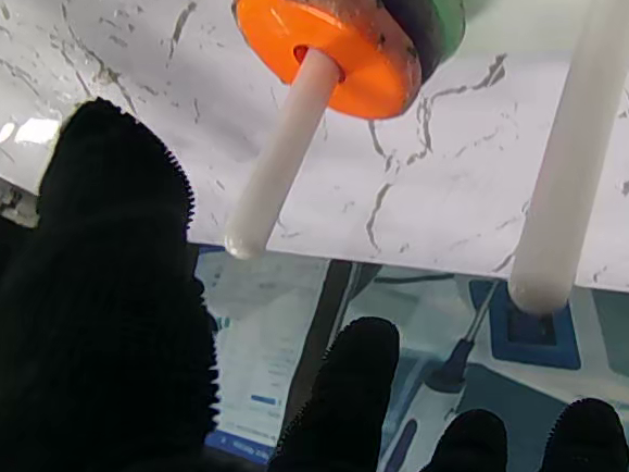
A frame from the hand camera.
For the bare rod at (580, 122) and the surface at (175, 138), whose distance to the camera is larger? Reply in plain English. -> It would be the surface at (175, 138).
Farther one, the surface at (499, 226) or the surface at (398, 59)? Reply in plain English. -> That would be the surface at (499, 226).
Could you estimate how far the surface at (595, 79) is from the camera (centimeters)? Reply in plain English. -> It's about 9.5 centimetres away.
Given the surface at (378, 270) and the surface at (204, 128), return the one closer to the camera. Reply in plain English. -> The surface at (204, 128), by the look of it.
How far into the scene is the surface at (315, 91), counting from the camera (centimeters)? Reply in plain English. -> Depth: 14.3 centimetres.
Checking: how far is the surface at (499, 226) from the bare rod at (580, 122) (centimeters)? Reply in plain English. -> My estimate is 23.3 centimetres.
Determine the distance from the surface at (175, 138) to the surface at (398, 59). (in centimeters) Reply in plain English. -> 28.9 centimetres
